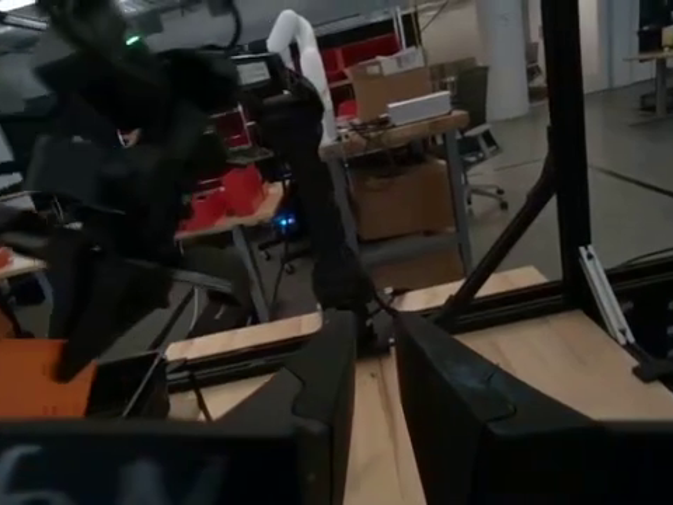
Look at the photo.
Question: From the camera, how far is point column 341, row 23 (cm)?
Answer: 483.9

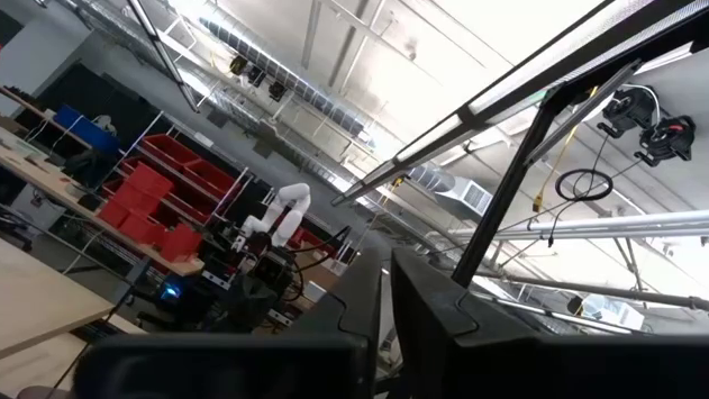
Question: From the camera, how far is point column 146, row 91 (cm)?
Answer: 439.9

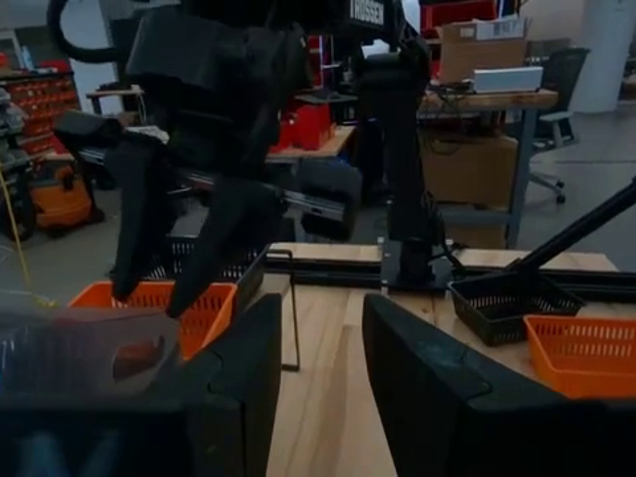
Question: From the camera, how far is point column 286, row 186 (cm)?
Answer: 23.2

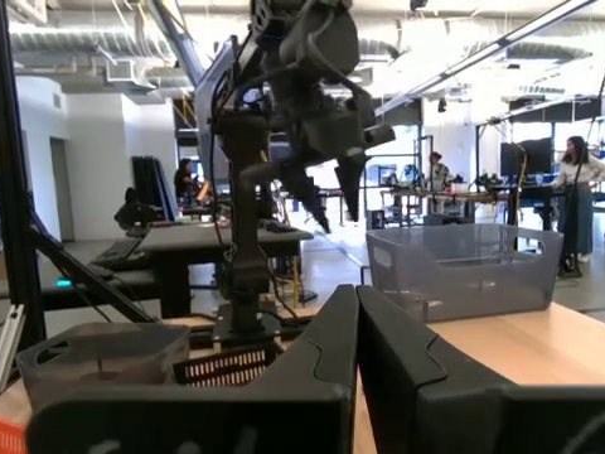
Question: From the camera, how far is point column 246, row 362 (cm)?
Answer: 61.1

